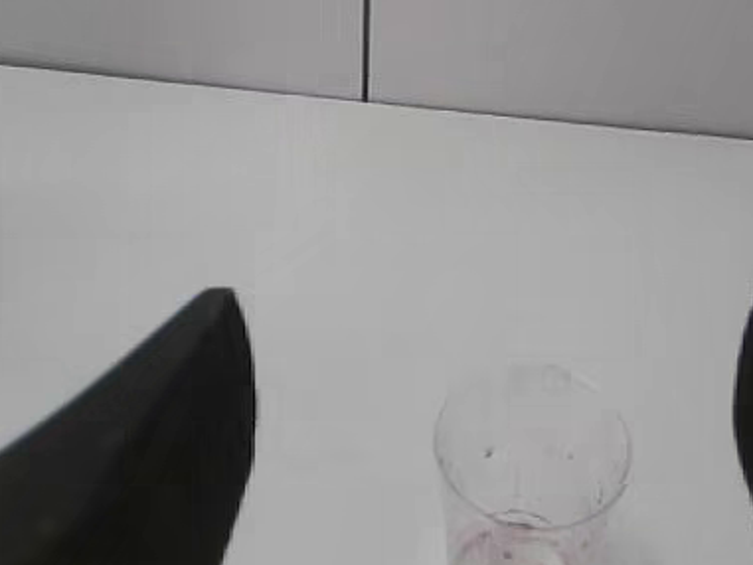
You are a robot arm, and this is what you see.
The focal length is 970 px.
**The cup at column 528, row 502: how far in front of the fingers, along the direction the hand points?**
226 millimetres

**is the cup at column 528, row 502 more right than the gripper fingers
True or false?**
true

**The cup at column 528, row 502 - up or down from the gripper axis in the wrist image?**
down

